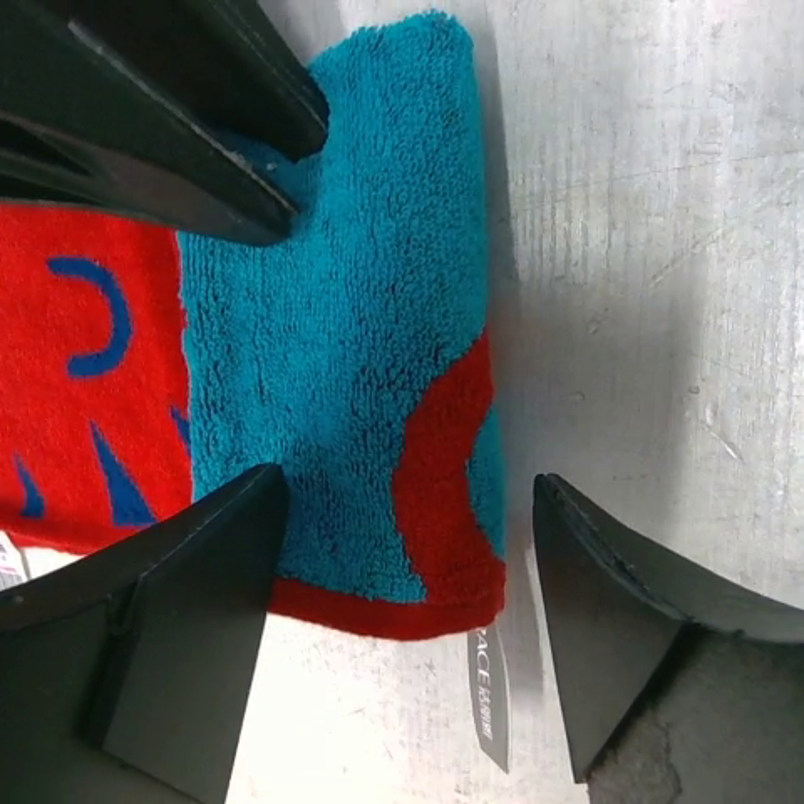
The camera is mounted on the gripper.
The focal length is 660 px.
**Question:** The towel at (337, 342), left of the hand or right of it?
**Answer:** Measured against the claw, the towel at (337, 342) lies left.

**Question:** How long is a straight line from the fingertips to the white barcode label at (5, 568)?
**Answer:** Measured at the fingertips, my distance to the white barcode label at (5, 568) is 204 millimetres.

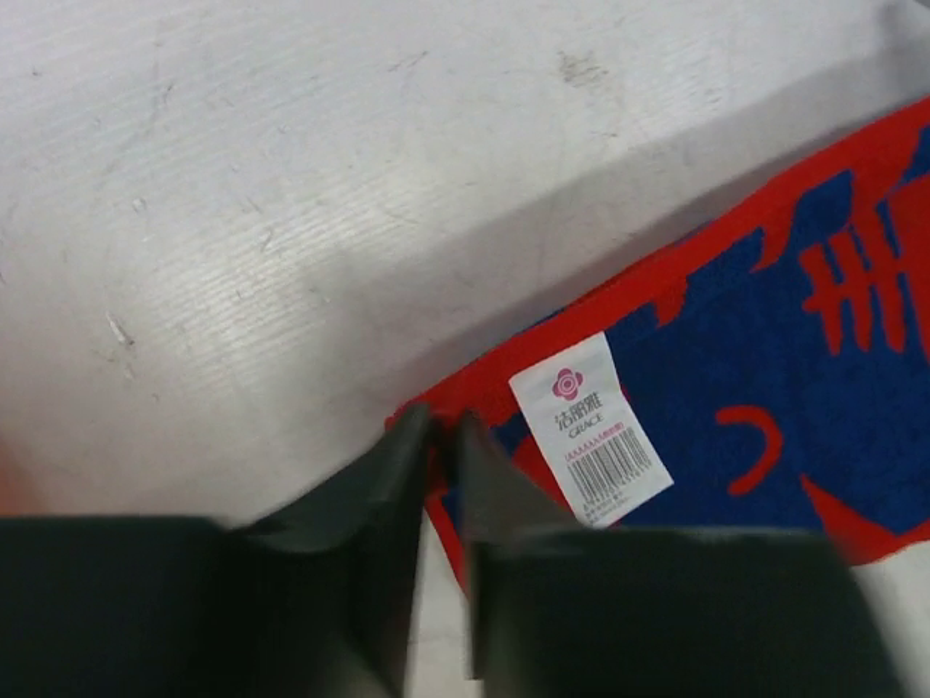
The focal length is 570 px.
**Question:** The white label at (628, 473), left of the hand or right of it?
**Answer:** Measured against the claw, the white label at (628, 473) lies right.

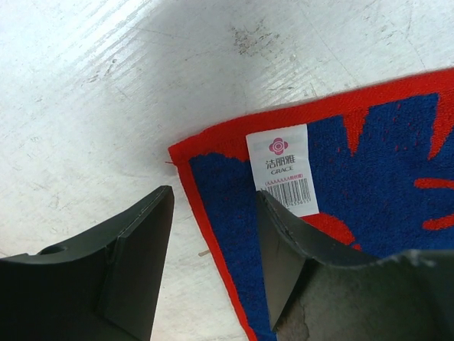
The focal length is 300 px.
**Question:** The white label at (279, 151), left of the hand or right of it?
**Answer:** Measured against the claw, the white label at (279, 151) lies right.

